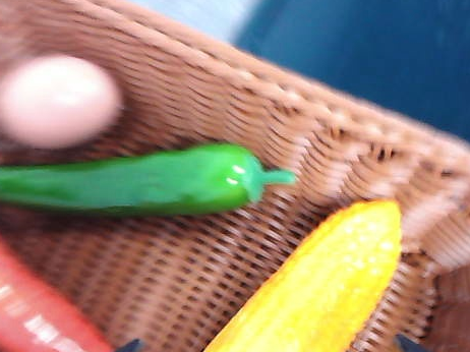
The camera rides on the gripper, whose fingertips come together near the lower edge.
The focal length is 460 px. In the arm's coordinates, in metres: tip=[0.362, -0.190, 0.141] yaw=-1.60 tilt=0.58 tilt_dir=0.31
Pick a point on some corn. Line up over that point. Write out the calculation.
Corn: at (287, 340)
Spot straight below the gripper: (307, 340)
Gap right in the picture ≈ -0.008 m
Gap up in the picture ≈ 0.000 m
Picture right, in the arm's axes = (cos(yaw), sin(yaw)) = (cos(-1.60), sin(-1.60)) = (-0.029, -1.000)
Picture up, in the arm's axes = (-sin(yaw), cos(yaw)) = (1.000, -0.029)
Move = gap right * picture right + gap up * picture up = -0.008 * (-0.029, -1.000) + 0.000 * (1.000, -0.029) = (0.000, 0.008) m
Goal = tip + move = (0.362, -0.190) + (0.000, 0.008) = (0.362, -0.182) m
Distance to move = sqrt(0.000^2 + 0.008^2) = 0.008 m
Lined up before moving (within 0.02 m)? 0.008 < 0.02, so yes
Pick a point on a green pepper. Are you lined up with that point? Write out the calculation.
Green pepper: at (129, 182)
Spot straight below the gripper: (307, 340)
Gap right in the picture ≈ -0.085 m
Gap up in the picture ≈ 0.074 m
Picture right, in the arm's axes = (cos(yaw), sin(yaw)) = (cos(-1.60), sin(-1.60)) = (-0.029, -1.000)
Picture up, in the arm's axes = (-sin(yaw), cos(yaw)) = (1.000, -0.029)
Move = gap right * picture right + gap up * picture up = -0.085 * (-0.029, -1.000) + 0.074 * (1.000, -0.029) = (0.076, 0.083) m
Goal = tip + move = (0.362, -0.190) + (0.076, 0.083) = (0.438, -0.107) m
Distance to move = sqrt(0.076^2 + 0.083^2) = 0.113 m
Lined up (within 0.02 m)? 0.113 >= 0.02, so no
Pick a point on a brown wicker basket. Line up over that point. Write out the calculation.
Brown wicker basket: at (466, 228)
Spot straight below the gripper: (307, 340)
Gap right in the picture ≈ 0.066 m
Gap up in the picture ≈ 0.045 m
Picture right, in the arm's axes = (cos(yaw), sin(yaw)) = (cos(-1.60), sin(-1.60)) = (-0.029, -1.000)
Picture up, in the arm's axes = (-sin(yaw), cos(yaw)) = (1.000, -0.029)
Move = gap right * picture right + gap up * picture up = 0.066 * (-0.029, -1.000) + 0.045 * (1.000, -0.029) = (0.043, -0.067) m
Goal = tip + move = (0.362, -0.190) + (0.043, -0.067) = (0.405, -0.257) m
Distance to move = sqrt(0.043^2 + (-0.067)^2) = 0.080 m
Lined up before moving (within 0.02 m)? 0.080 >= 0.02, so no
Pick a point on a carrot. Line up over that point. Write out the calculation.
Carrot: at (9, 300)
Spot straight below the gripper: (307, 340)
Gap right in the picture ≈ -0.134 m
Gap up in the picture ≈ 0.018 m
Picture right, in the arm's axes = (cos(yaw), sin(yaw)) = (cos(-1.60), sin(-1.60)) = (-0.029, -1.000)
Picture up, in the arm's axes = (-sin(yaw), cos(yaw)) = (1.000, -0.029)
Move = gap right * picture right + gap up * picture up = -0.134 * (-0.029, -1.000) + 0.018 * (1.000, -0.029) = (0.022, 0.133) m
Goal = tip + move = (0.362, -0.190) + (0.022, 0.133) = (0.384, -0.057) m
Distance to move = sqrt(0.022^2 + 0.133^2) = 0.135 m
Lined up before moving (within 0.02 m)? 0.135 >= 0.02, so no
